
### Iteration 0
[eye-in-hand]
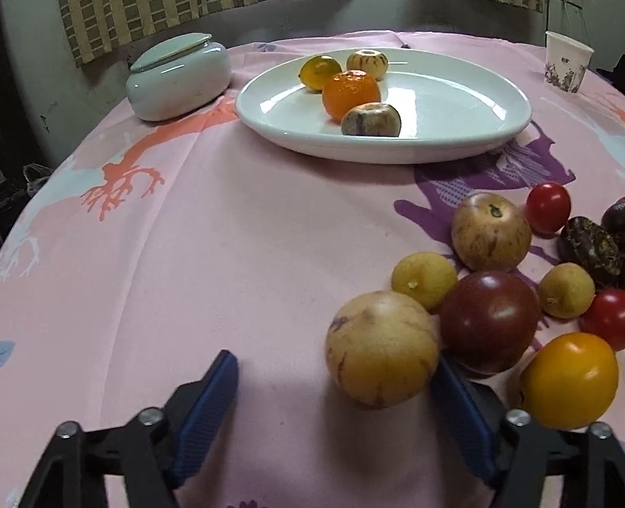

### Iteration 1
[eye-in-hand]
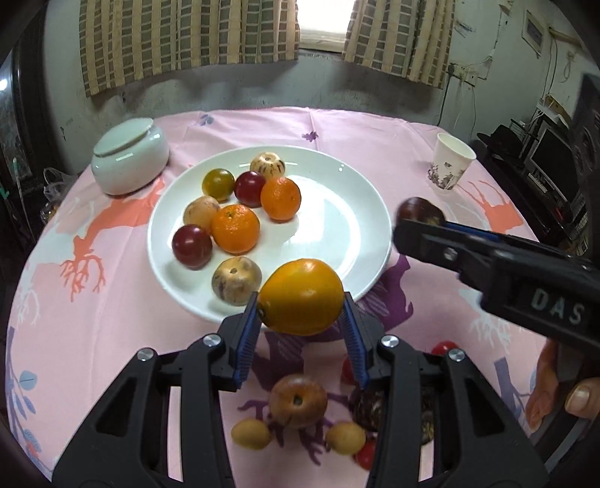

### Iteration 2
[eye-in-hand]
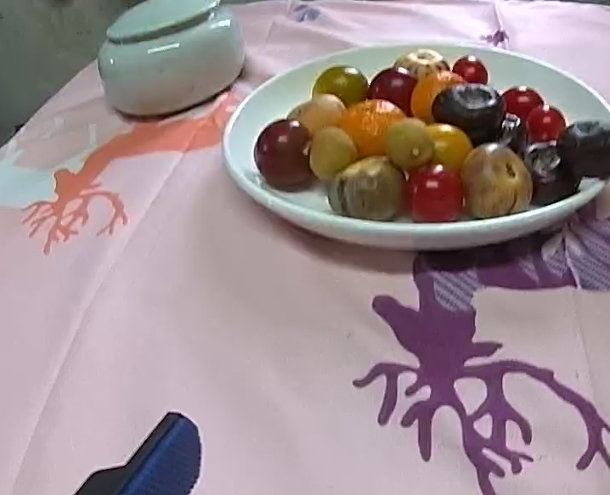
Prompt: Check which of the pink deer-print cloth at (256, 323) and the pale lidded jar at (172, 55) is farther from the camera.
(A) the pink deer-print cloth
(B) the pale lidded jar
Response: (B) the pale lidded jar

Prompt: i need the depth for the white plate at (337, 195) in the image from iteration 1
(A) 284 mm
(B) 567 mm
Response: (A) 284 mm

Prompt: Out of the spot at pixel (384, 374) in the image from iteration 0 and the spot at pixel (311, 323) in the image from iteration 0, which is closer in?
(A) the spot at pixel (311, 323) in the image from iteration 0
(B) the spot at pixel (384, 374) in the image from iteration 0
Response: (B) the spot at pixel (384, 374) in the image from iteration 0

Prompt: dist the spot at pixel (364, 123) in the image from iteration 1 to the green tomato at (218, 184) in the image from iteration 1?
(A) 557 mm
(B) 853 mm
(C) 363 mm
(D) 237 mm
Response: (C) 363 mm

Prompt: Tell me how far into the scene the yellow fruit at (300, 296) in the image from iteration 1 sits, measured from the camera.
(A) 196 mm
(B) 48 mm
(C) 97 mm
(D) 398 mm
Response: (C) 97 mm

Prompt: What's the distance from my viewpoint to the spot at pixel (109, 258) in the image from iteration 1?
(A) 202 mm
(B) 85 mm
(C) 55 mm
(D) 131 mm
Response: (A) 202 mm

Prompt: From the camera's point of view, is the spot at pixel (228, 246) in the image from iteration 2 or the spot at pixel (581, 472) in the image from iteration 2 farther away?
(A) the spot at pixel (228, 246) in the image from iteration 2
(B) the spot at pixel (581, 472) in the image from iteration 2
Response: (A) the spot at pixel (228, 246) in the image from iteration 2

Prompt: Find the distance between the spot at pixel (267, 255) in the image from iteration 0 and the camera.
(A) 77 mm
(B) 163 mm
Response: (B) 163 mm

